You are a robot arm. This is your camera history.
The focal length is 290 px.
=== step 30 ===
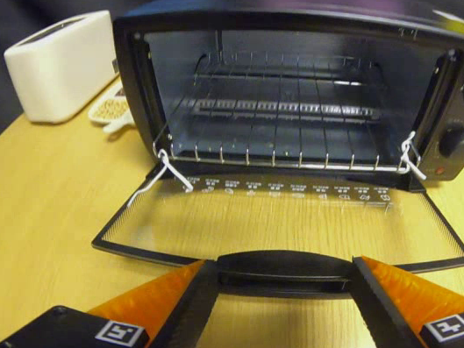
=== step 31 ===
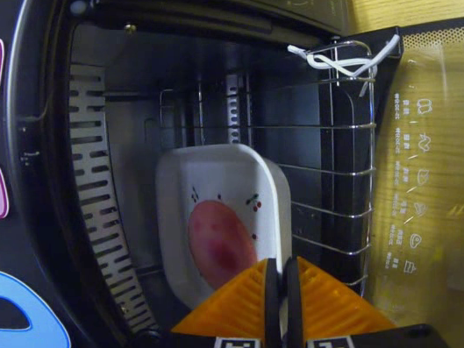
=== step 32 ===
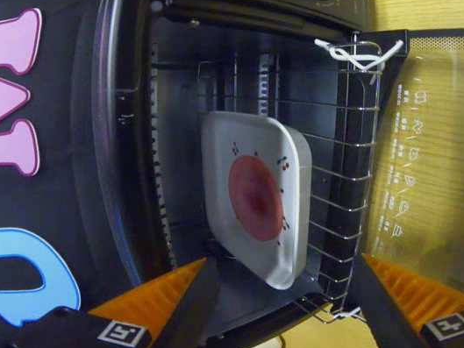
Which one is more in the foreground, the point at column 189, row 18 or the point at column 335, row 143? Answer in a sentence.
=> The point at column 189, row 18 is the nearer one.
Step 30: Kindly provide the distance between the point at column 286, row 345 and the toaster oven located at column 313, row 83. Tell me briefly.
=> roughly 36.3 cm
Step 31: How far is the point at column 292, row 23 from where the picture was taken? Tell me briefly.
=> 12.5 cm from the camera.
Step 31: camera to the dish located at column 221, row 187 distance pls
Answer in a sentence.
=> I'd estimate 19.9 cm.
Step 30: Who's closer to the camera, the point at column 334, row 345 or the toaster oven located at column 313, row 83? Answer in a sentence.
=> The closer one is the point at column 334, row 345.
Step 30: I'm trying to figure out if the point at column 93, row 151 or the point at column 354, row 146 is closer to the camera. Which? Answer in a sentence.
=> The point at column 354, row 146 sits closer.
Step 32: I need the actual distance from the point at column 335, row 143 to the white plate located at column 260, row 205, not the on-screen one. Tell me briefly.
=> Approximately 8.0 cm.
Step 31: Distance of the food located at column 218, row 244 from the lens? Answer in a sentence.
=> The depth is 20.5 cm.
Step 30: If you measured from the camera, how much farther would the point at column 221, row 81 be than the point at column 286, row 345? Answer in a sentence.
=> Depth difference is 19.3 cm.
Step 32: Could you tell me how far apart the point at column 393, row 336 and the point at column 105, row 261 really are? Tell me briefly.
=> Approximately 64.3 cm.
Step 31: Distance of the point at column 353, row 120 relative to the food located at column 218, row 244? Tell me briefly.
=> Roughly 13.4 cm.
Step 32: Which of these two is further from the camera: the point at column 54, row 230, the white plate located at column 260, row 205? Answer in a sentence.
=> The point at column 54, row 230 is further.
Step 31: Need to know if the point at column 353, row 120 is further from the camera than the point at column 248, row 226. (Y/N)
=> N.
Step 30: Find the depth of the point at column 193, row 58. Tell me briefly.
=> Estimated at 31.7 cm.
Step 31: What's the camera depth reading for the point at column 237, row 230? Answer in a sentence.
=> The depth is 18.8 cm.
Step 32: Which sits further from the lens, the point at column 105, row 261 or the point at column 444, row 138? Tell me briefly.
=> Farther: the point at column 105, row 261
